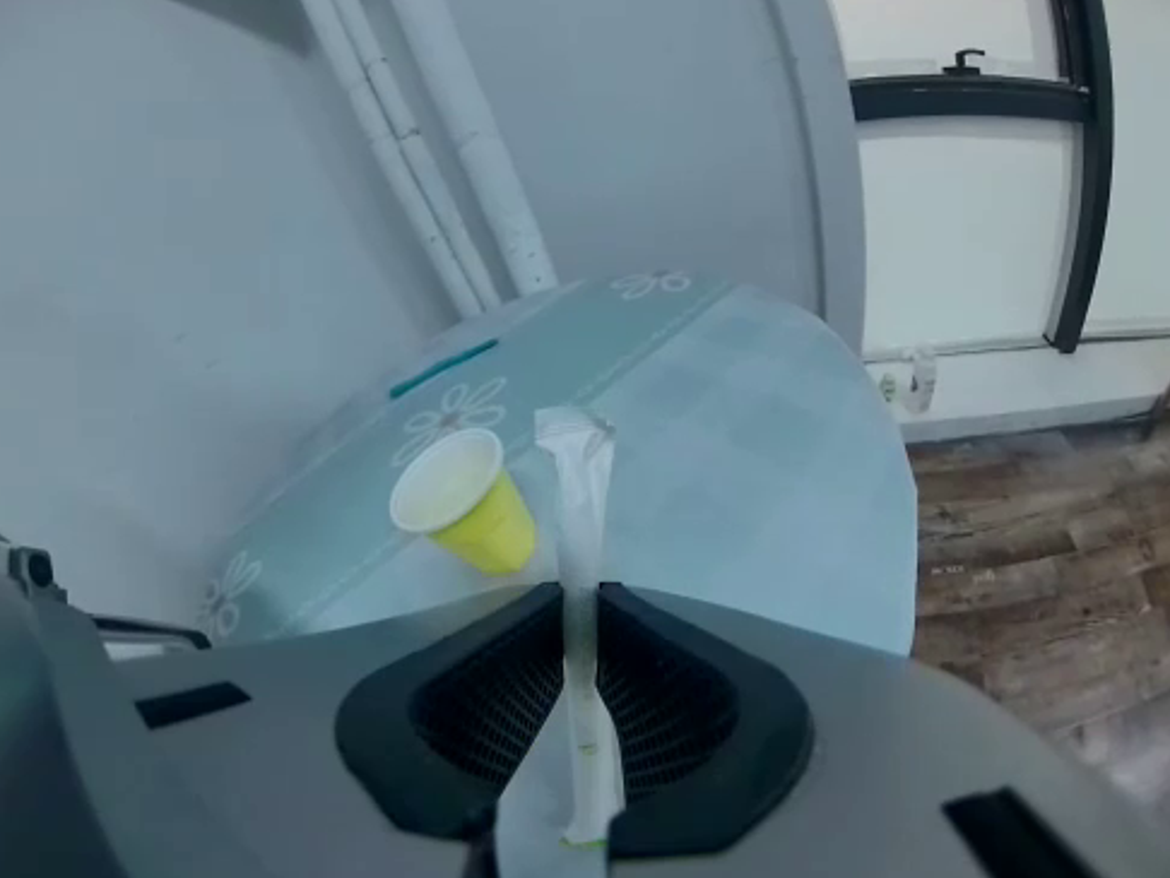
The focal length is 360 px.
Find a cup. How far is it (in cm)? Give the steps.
Position in the image: (494, 523)
Edge pixels: (447, 550), (501, 445)
Size in pixels = √((501 - 447)² + (550 - 445)²) = 118 px
True size ≈ 6.6 cm
Distance = focal length · true size / size in pixels = 360 · 6.6 / 118 = 20.1 cm
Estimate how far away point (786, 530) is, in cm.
17.9
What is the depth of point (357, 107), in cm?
51.5
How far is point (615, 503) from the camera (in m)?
0.238
